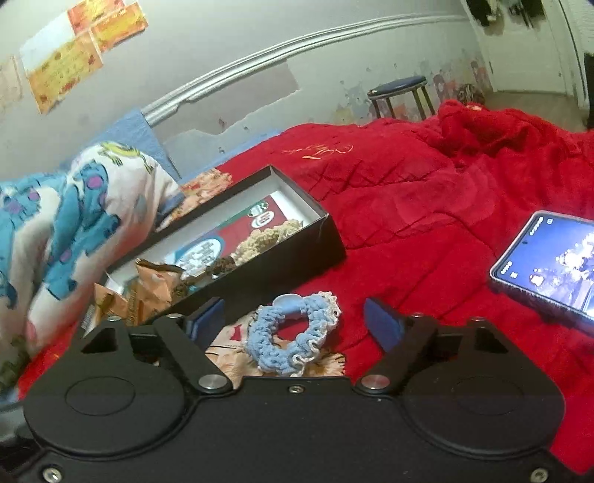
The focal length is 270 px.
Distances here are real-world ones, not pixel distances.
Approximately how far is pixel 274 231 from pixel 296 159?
0.25 m

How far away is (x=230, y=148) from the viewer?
48.54 inches

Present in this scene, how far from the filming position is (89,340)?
66mm

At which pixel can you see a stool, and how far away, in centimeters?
(401, 89), 102.1 centimeters

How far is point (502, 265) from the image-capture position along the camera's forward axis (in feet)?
0.43

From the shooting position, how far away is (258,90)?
120.2 cm

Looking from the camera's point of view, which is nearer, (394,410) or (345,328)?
(394,410)

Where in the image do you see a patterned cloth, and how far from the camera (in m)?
(230,345), 0.192 m

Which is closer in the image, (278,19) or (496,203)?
(496,203)

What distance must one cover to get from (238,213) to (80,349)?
324 millimetres

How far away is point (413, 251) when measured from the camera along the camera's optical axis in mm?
183

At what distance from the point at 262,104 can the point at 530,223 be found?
1291 mm

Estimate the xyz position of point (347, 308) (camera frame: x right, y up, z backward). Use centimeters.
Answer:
(3.3, -4.8, -17.1)

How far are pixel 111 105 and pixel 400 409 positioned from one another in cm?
137.7

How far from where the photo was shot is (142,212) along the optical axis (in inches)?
19.57

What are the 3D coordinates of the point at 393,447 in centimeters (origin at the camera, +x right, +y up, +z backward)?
(1.7, -3.8, -3.6)

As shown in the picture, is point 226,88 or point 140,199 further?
point 226,88

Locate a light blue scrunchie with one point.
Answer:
[293,334]

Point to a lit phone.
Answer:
(550,263)

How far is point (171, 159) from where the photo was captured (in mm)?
1137

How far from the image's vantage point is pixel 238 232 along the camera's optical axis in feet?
1.11

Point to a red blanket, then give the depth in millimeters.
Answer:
(427, 193), 231 millimeters
